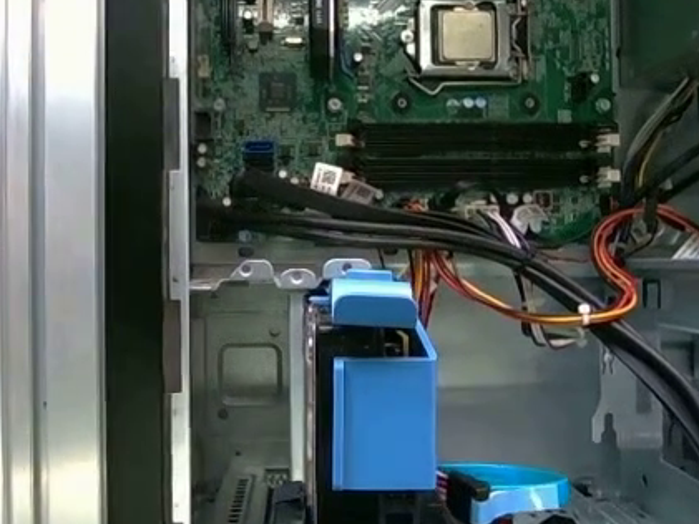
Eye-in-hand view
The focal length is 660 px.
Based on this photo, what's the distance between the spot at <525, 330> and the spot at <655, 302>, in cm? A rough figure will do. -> 7 cm
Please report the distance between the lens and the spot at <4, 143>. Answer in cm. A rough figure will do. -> 38 cm
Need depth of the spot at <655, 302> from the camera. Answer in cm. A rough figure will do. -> 35 cm
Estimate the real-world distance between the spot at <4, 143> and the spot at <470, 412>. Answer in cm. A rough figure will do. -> 32 cm
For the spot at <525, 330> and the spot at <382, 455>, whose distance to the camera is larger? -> the spot at <525, 330>
